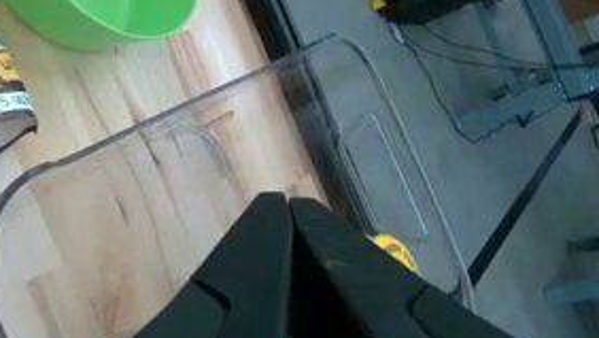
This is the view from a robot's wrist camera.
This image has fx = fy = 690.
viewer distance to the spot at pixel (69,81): 33.4cm
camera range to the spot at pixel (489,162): 347.0cm
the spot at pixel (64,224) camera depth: 31.0cm
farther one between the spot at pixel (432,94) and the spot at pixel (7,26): the spot at pixel (432,94)
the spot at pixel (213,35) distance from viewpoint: 44.2cm
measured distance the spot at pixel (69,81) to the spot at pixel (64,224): 7.3cm
